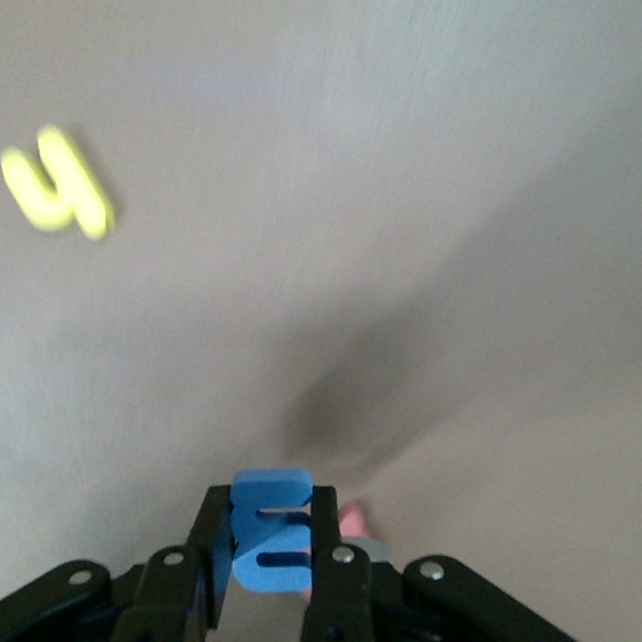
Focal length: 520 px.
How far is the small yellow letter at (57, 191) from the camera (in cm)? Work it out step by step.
Physical size ≈ 2.7 cm
Edges: (22, 212), (90, 172)
Size in pixels = √((90 − 22)² + (212 − 172)²) = 79 px
Depth = focal length × physical size / size in pixels = 520 × 2.7 / 79 = 17.8 cm
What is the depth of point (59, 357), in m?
0.185
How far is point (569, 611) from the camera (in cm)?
20.2
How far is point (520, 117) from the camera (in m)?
0.169
